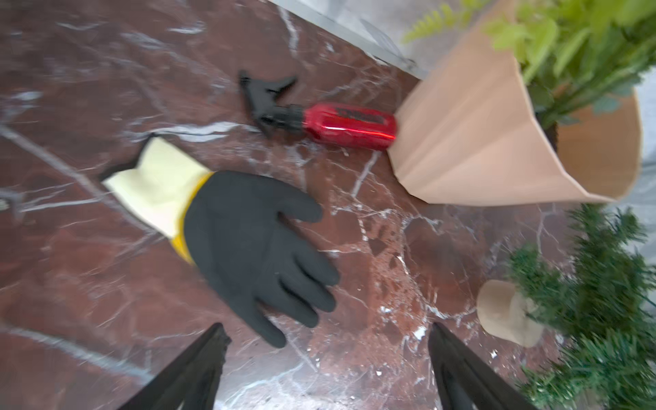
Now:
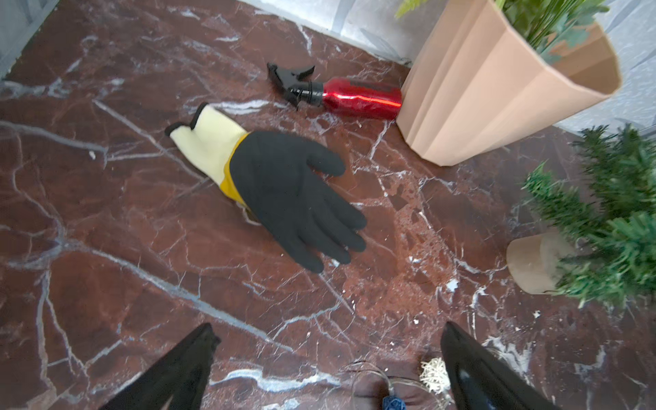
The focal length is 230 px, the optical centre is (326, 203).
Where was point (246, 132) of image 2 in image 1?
[207, 172]
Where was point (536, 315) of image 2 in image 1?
[493, 355]
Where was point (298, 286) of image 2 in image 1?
[260, 349]
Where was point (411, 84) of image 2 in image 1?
[411, 118]
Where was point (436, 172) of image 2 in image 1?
[422, 208]
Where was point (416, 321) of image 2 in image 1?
[379, 372]
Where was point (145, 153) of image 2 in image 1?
[75, 200]
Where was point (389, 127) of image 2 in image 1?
[378, 157]
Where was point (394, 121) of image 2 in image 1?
[385, 150]
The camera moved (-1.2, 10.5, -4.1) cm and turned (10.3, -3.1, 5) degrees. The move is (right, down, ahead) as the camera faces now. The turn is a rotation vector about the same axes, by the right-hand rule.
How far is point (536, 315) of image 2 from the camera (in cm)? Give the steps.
Match in image 1: (493, 355)
Lens distortion: small, but non-square pixels can throw off triangulation
Depth by eye ~ 35.0 cm
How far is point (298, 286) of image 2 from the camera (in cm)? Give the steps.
Match in image 1: (260, 349)
Lens distortion: small, but non-square pixels can throw off triangulation
Depth by eye ~ 25.7 cm
